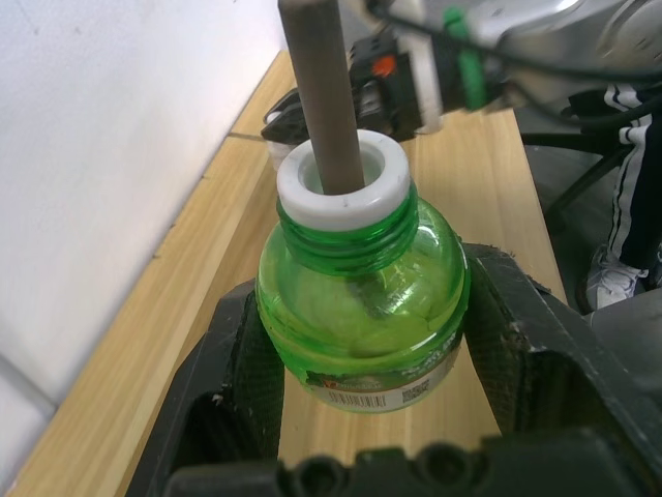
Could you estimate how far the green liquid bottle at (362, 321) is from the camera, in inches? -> 2.8 inches.
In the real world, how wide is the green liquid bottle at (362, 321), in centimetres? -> 4.0 centimetres.
